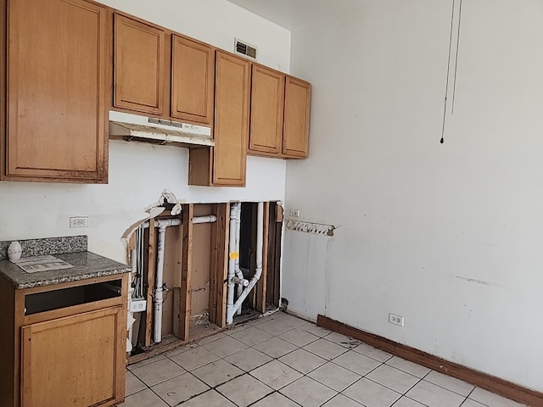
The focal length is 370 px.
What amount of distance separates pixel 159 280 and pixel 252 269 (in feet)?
4.01

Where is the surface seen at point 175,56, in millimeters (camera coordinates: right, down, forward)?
(-700, -1070, 2662)

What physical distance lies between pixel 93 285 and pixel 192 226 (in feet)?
3.55

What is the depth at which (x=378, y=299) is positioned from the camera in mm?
3352

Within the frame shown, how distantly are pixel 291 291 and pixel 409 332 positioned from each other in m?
1.36

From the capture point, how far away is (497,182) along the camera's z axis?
8.82ft

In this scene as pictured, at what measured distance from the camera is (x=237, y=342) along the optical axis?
335cm

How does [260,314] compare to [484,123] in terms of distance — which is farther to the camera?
[260,314]

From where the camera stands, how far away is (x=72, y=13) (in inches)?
84.9

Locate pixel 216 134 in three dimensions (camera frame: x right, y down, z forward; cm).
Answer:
(-45, -56, 298)

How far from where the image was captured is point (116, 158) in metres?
2.75

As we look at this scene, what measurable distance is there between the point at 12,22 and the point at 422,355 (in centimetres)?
363

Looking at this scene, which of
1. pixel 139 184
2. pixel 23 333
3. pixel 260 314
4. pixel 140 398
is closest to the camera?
pixel 23 333

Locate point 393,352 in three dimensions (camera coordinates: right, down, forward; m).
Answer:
(1.08, 1.32, 3.23)

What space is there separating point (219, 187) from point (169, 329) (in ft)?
4.66

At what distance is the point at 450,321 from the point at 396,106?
72.9 inches

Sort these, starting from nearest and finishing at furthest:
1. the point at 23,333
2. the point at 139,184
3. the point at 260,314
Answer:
the point at 23,333, the point at 139,184, the point at 260,314

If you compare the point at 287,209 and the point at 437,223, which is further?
the point at 287,209

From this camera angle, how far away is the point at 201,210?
3613 millimetres

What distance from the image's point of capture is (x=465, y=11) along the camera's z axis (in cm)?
282

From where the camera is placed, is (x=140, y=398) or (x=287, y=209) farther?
(x=287, y=209)

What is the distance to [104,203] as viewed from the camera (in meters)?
2.69

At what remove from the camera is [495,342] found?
8.87 feet
